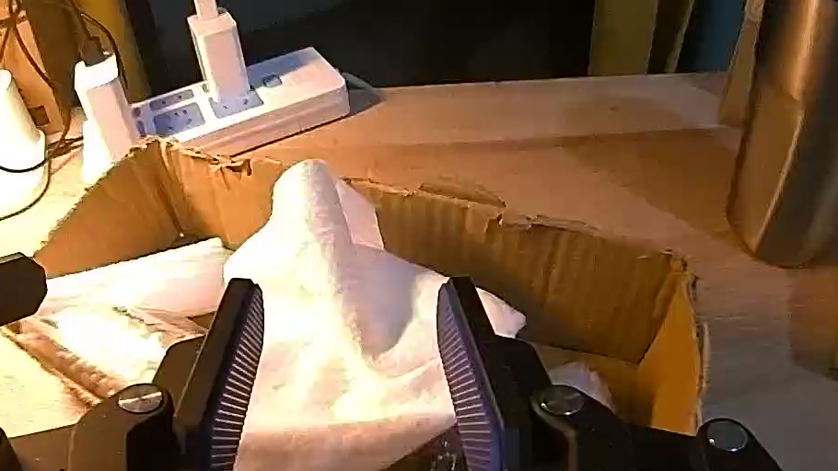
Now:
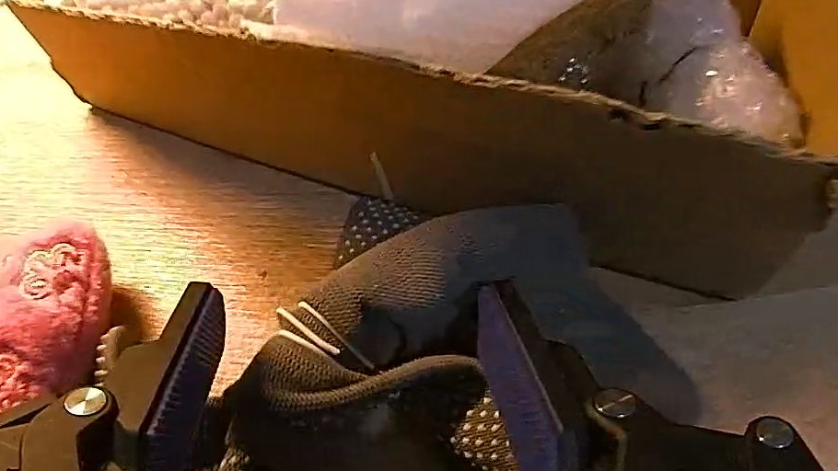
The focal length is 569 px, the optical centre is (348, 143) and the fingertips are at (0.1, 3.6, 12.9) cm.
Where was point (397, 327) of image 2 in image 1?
out of view
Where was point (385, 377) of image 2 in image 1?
out of view
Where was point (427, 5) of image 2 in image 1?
out of view
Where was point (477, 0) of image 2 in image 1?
[349, 461]
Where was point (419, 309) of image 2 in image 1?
out of view
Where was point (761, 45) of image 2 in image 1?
[634, 406]
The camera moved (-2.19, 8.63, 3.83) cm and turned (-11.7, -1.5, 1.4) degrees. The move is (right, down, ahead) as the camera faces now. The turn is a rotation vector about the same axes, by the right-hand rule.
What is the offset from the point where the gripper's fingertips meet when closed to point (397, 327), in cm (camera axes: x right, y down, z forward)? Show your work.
Match in image 1: out of view, so can't triangulate
Depth: about 11.8 cm
Right of the camera: about 1.0 cm
Down from the camera: about 4.0 cm
Offset = (right, down, depth) - fingertips = (1.0, 4.0, 11.8) - (0.1, 3.6, 12.9) = (0.9, 0.4, -1.1) cm
Between the fingers? yes
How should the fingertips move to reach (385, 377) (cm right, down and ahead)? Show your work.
Match in image 1: out of view, so can't triangulate
Depth: about 11.3 cm
Right of the camera: about 0.8 cm
Down from the camera: about 4.9 cm
Offset = (right, down, depth) - fingertips = (0.8, 4.9, 11.3) - (0.1, 3.6, 12.9) = (0.7, 1.3, -1.6) cm
Between the fingers? yes
